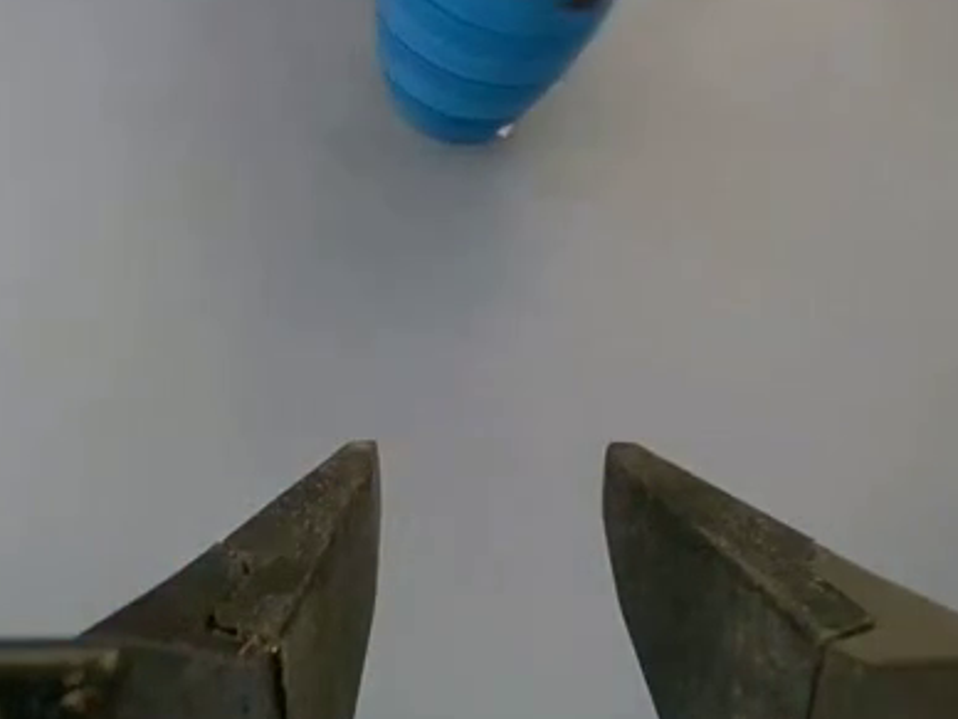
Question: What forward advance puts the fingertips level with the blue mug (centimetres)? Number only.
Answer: 17.8

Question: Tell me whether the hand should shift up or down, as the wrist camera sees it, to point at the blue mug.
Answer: up

